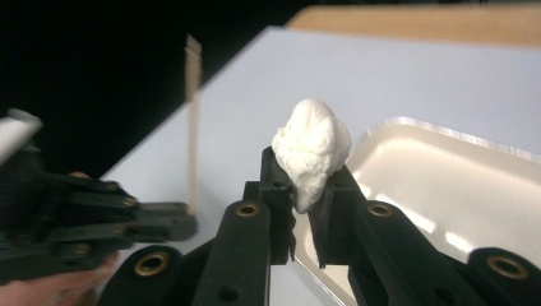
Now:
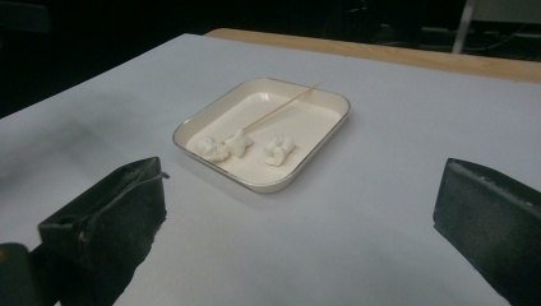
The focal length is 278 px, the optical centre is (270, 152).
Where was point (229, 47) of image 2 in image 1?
[329, 47]
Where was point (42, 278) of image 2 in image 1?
on the gripper
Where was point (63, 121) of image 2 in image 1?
[162, 176]
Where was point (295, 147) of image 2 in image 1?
hidden
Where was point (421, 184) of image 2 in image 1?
out of view
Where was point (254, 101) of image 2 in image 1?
[389, 157]
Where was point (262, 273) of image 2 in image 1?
out of view
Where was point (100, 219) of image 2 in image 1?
on the gripper
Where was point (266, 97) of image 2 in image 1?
[407, 149]
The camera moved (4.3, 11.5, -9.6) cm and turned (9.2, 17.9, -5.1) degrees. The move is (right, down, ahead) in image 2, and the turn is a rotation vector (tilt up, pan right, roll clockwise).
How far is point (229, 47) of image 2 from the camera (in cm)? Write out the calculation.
Same point in image 1: (329, 47)
Lens distortion: small
Without the rotation = (329, 47) rotated by (-9.2, -17.9, 5.1) degrees = (247, 99)
Shift in y = 99 - 47 = 52 px
Pixels from centre = 99 - 152 = -53 px
Depth = (focal length * move down - pixels from centre * move ahead) / shift = (278 * 11.5 - (-53) * (-9.6)) / 52 = (3197 - 508.8) / 52 = 2688.2 / 52 = 51.7 cm
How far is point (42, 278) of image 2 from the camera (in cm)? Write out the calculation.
Same point in image 1: it moves with the camera, so can't triangulate
Depth by eye ≈ 5.3 cm
